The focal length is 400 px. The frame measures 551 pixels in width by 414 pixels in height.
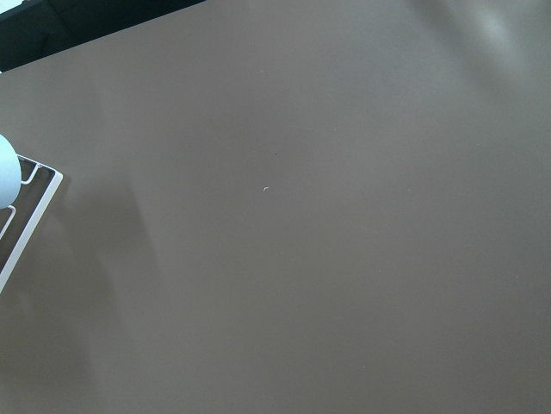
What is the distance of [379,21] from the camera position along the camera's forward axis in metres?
0.513

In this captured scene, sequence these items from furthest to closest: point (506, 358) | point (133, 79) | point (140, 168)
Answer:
point (133, 79) > point (140, 168) > point (506, 358)

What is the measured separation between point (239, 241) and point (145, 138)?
0.169 meters

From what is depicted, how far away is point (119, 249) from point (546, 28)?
1.935 ft

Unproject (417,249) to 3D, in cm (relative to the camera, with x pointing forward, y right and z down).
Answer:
(43.7, 15.5, 4.4)

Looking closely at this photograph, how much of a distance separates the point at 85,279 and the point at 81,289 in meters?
0.012

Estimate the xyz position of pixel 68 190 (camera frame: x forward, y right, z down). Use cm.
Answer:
(46.3, -24.0, -2.2)

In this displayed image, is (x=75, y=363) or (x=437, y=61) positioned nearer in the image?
(x=75, y=363)

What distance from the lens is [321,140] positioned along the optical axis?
473mm

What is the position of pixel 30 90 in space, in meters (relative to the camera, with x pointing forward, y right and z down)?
(0.498, -0.306, -0.147)

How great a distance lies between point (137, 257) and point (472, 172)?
39.0 centimetres

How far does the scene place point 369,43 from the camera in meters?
0.505

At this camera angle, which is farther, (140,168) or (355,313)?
(140,168)

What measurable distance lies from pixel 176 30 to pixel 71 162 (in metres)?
0.212

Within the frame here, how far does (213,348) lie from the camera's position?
16.34 inches

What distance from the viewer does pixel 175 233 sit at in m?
0.447

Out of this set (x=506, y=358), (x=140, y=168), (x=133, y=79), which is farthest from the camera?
(x=133, y=79)

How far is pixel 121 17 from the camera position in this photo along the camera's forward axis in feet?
1.738

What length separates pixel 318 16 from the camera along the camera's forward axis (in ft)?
1.696

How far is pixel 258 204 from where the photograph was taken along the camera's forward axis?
454mm

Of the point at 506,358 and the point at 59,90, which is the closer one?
the point at 506,358

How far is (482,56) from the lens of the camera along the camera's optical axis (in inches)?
19.60

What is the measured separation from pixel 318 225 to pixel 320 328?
11.0 cm
